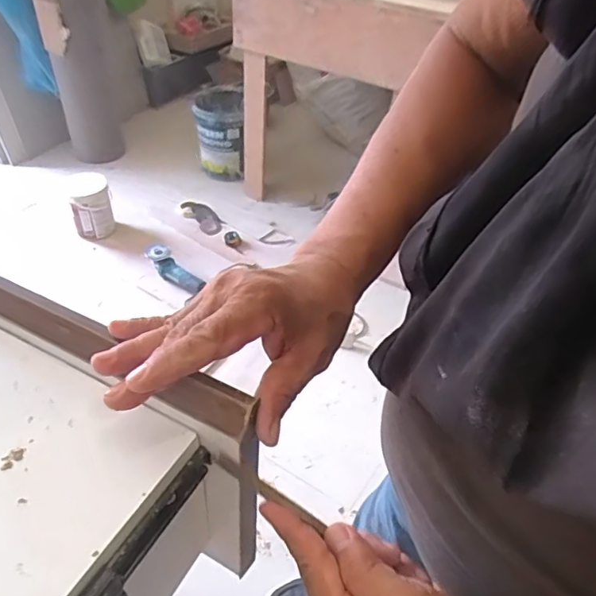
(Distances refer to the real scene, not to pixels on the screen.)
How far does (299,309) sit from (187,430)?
10.0 centimetres

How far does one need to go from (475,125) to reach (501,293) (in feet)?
0.704

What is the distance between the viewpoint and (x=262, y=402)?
294 mm

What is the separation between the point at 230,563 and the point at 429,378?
0.933 feet

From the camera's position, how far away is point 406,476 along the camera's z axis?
329mm

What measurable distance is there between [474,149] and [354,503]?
111.6 centimetres

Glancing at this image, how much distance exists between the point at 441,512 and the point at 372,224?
0.185 meters

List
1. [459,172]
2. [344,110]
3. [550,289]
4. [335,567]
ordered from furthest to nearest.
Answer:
[344,110] > [459,172] > [335,567] > [550,289]

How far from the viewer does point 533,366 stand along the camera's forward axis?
0.632 feet

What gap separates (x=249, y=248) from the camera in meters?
2.063

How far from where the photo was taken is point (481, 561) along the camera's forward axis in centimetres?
28.7

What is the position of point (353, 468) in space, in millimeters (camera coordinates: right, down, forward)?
(141, 450, 1351)

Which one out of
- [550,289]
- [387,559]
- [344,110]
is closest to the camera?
[550,289]

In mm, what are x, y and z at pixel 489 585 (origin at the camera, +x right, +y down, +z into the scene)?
(106, 162, 290)

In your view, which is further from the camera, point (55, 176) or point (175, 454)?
point (55, 176)

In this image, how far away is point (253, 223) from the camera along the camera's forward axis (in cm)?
220.4

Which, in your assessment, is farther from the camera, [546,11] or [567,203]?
[546,11]

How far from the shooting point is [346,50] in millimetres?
1802

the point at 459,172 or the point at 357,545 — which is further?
the point at 459,172

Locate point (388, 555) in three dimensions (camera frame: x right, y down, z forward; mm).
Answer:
(55, 158, 312)

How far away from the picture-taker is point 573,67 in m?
0.201

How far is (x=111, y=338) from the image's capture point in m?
0.317

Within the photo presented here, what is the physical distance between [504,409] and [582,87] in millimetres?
113
